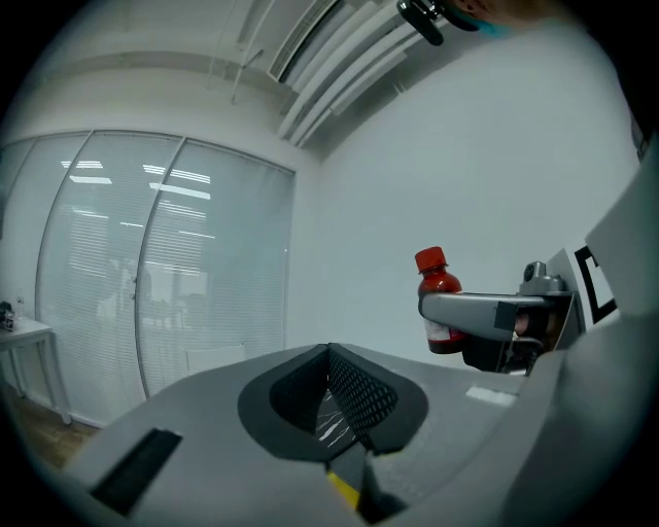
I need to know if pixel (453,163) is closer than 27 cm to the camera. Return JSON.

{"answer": false}

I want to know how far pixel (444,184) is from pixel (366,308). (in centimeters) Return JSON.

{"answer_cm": 80.8}

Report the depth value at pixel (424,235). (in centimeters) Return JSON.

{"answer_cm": 69.8}

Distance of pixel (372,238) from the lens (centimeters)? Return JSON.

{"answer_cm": 95.1}

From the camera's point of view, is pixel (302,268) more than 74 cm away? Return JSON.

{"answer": true}

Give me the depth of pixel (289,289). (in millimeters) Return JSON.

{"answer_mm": 1225}

